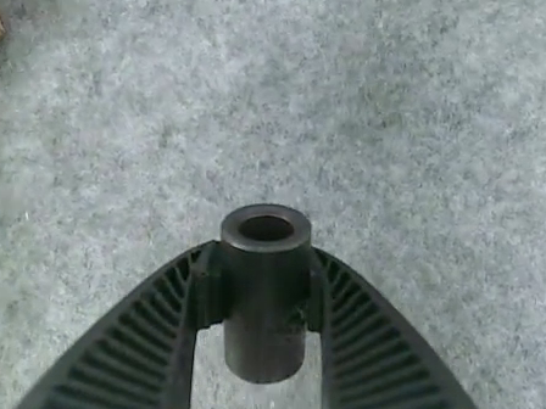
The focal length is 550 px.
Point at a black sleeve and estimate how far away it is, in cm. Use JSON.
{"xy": [266, 304], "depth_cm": 12.3}
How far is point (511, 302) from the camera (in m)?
0.246
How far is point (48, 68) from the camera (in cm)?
29.3
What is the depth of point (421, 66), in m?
0.270
